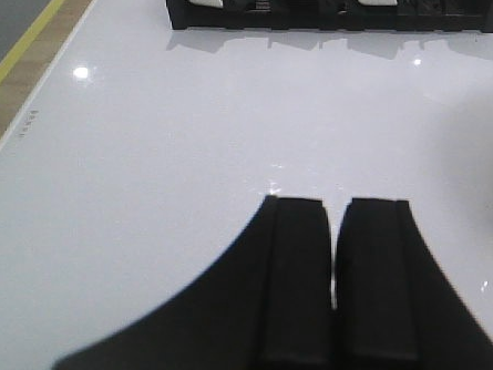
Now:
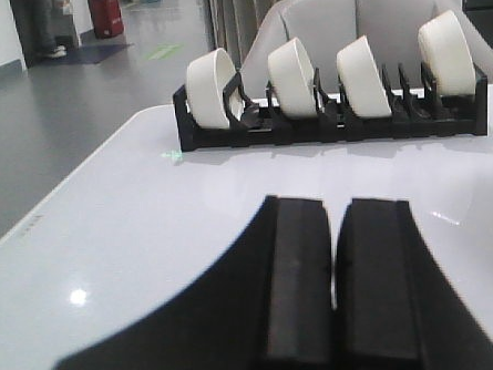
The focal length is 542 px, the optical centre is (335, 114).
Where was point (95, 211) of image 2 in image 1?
[90, 107]
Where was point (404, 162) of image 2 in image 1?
[405, 64]
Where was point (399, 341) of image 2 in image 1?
on the gripper
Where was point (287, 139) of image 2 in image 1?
[284, 23]
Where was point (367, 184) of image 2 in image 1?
[365, 90]
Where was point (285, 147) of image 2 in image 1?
[282, 33]
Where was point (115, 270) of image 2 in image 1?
[117, 191]
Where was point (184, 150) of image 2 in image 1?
[175, 28]
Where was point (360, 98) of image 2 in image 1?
out of view
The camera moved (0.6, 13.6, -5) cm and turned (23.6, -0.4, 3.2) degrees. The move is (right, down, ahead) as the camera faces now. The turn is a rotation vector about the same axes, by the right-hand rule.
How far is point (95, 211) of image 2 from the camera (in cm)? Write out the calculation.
Match in image 1: (90, 107)
Lens distortion: small
Corrected for the turn = (90, 107) rotated by (-23.6, 0.4, -3.2) degrees = (79, 358)
Shift in y = 358 − 211 = 147 px
Pixels from centre = 358 − 114 = 244 px
Depth = (focal length × move down − pixels from centre × move ahead) ÷ shift = (542 × 13.6 − 244 × (-5)) ÷ 147 = (7371.2 − (-1220)) ÷ 147 = 8591.2 ÷ 147 = 58.4 cm
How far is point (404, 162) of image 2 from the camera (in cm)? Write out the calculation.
Match in image 1: (405, 64)
Lens distortion: small
Corrected for the turn = (405, 64) rotated by (-23.6, 0.4, -3.2) degrees = (416, 289)
Shift in y = 289 − 162 = 127 px
Pixels from centre = 289 − 114 = 175 px
Depth = (focal length × move down − pixels from centre × move ahead) ÷ shift = (542 × 13.6 − 175 × (-5)) ÷ 127 = (7371.2 − (-875)) ÷ 127 = 8246.2 ÷ 127 = 64.9 cm
